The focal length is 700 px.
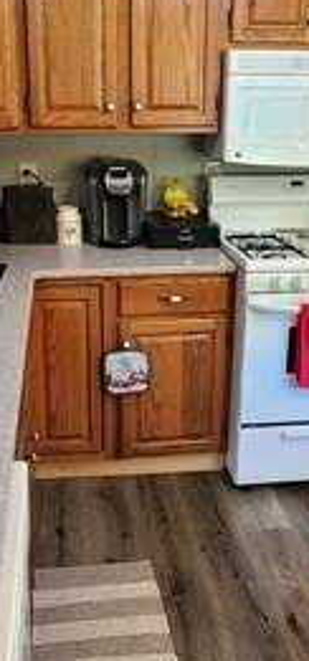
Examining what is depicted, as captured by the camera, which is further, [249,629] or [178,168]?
[178,168]

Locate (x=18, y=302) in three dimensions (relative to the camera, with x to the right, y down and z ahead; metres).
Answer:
(-0.41, -0.09, 2.11)

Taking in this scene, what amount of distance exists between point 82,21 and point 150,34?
0.26 m

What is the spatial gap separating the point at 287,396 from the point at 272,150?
0.94 m

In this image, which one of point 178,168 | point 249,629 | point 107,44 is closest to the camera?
point 249,629

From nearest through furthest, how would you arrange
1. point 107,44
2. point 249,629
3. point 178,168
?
point 249,629 < point 107,44 < point 178,168

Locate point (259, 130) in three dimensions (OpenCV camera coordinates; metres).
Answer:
(0.40, -0.78, 2.66)

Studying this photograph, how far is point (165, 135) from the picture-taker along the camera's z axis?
9.73ft

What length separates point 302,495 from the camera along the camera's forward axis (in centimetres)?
279

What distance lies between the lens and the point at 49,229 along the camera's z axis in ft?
9.22

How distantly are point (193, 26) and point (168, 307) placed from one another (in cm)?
106

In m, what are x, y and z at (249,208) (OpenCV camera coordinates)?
(0.40, -0.53, 2.97)

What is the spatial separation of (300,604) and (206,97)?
71.3 inches

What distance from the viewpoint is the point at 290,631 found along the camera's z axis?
2.12 metres

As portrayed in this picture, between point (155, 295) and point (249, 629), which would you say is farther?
point (155, 295)

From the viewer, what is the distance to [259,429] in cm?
268

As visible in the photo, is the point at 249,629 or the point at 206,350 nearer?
the point at 249,629

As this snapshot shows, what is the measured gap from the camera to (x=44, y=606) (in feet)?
7.14

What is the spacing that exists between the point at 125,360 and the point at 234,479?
647 mm

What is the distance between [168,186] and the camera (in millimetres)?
2979

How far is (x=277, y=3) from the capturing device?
257cm

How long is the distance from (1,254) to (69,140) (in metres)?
0.62

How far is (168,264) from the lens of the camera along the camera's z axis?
2603 mm
